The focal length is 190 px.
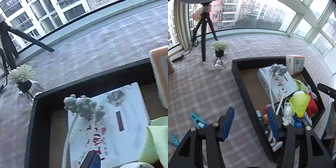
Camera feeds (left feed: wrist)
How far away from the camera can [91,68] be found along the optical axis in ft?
1.328

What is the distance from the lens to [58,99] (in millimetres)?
345

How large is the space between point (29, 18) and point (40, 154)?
41.5 centimetres

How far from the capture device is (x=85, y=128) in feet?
0.859

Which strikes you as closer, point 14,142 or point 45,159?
point 45,159

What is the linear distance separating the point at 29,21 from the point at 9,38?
0.136 m

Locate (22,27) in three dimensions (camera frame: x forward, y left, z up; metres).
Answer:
(0.555, 0.204, 0.180)

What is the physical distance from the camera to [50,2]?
51.9cm

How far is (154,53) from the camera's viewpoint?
0.227 m

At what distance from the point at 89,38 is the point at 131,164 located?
0.384 metres

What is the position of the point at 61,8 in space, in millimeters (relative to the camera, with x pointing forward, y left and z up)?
(535, 80, 227)

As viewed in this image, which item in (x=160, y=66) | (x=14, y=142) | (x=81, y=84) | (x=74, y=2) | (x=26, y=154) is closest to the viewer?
(x=160, y=66)

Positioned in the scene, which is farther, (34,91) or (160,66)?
(34,91)

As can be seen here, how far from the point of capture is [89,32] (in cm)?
52.2

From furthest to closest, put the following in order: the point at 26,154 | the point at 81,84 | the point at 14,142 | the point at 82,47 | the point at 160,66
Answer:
the point at 82,47, the point at 14,142, the point at 81,84, the point at 26,154, the point at 160,66

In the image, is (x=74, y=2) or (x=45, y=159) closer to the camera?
(x=45, y=159)

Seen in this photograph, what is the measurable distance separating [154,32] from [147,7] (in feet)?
0.461

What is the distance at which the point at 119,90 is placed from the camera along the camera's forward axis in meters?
0.279

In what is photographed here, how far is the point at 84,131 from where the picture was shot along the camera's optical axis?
25.9cm

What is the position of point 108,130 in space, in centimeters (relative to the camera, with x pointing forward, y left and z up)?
(24.1, -3.2, -6.3)

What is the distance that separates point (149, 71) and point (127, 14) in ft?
0.927

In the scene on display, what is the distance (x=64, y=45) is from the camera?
0.531 m

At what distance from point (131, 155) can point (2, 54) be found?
1.379ft
